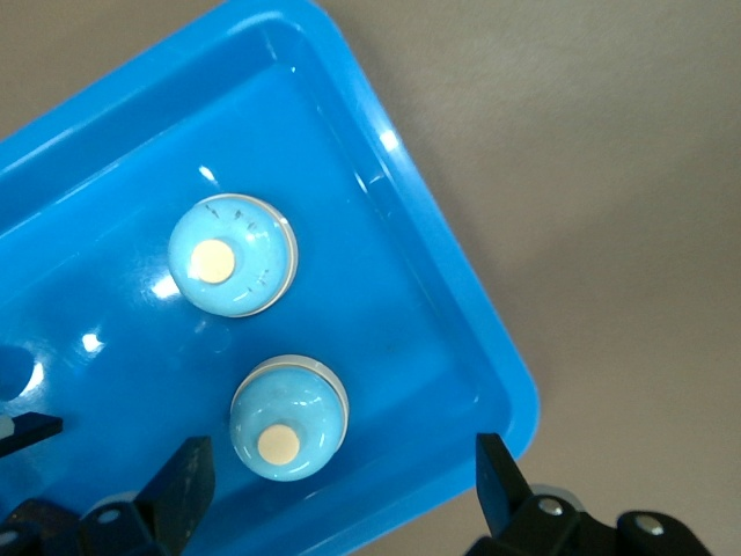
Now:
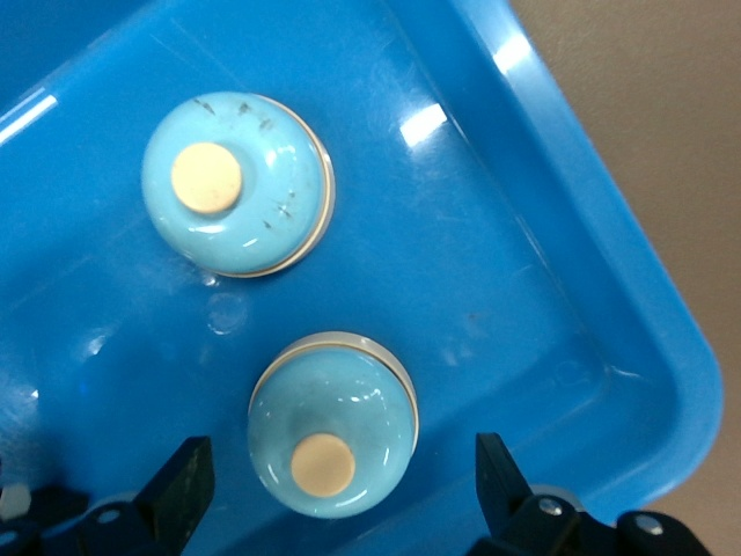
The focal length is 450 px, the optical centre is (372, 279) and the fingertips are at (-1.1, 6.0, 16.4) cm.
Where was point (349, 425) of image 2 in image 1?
[297, 419]
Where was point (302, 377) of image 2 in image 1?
[269, 386]
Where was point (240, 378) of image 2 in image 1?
[225, 384]
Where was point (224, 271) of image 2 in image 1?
[219, 314]
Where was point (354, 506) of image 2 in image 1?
[301, 473]
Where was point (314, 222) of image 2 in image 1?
[281, 284]
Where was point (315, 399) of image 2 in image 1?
[277, 401]
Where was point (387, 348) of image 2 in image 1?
[329, 367]
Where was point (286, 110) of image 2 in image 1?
[265, 206]
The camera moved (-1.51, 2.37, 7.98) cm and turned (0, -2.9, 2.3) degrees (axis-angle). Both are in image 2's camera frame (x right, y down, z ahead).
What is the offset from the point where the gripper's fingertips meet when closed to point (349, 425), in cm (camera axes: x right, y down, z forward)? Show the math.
In image 1: (297, 419)
Lens distortion: small
Corrected for the turn = (297, 419) rotated by (0, 2.9, -2.3) degrees = (326, 420)
Shift in x = 326 − 349 = -23 px
Pixels from centre = 326 − 372 = -46 px
Depth = (focal length × move right − pixels from centre × move ahead) / shift = (450 × (-1.51) − (-46) × 7.98) / (-23) = (-679.5 − (-367.08)) / (-23) = -312.42 / (-23) = 13.6 cm
Right of the camera = (x − centre x) × depth / focal length = (349 − 372) × 13.6 / 450 = -0.7 cm
Down from the camera = (y − centre y) × depth / focal length = (425 − 279) × 13.6 / 450 = 4.4 cm
Offset = (right, down, depth) − fingertips = (-0.7, 4.4, 13.6) − (-1.1, 6.0, 16.4) = (0.4, -1.6, -2.8) cm
Between the fingers? no
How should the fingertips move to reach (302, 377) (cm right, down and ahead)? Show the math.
In image 1: (269, 386)
Lens distortion: small, but the point shifts too little to triangulate reliably
Estimated depth ≈ 15.0 cm
Right of the camera = (x − centre x) × depth / focal length = (302 − 372) × 15.0 / 450 = -2.3 cm
Down from the camera = (y − centre y) × depth / focal length = (377 − 279) × 15.0 / 450 = 3.3 cm
Offset = (right, down, depth) − fingertips = (-2.3, 3.3, 15.0) − (-1.1, 6.0, 16.4) = (-1.2, -2.7, -1.4) cm
Between the fingers? no
